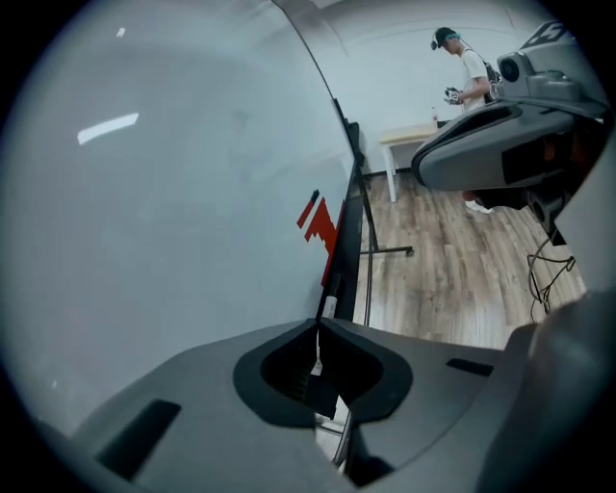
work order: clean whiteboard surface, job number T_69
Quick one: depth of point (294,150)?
18.0 centimeters

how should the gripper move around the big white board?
slowly, without scraping or bumping it

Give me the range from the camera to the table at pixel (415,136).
97.1 centimeters

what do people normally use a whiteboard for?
it's for writing or drawing things that can be wiped off later.

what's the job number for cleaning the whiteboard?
T_69

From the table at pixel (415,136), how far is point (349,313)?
163.7 centimeters

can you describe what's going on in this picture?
a gripper is working right next to a big shiny white board in a room with a wood-look floor. part of a grey robot arm is on the right, and someone in a cap and a light t-shirt is standing in the background holding something. there's also a light table near the wall.

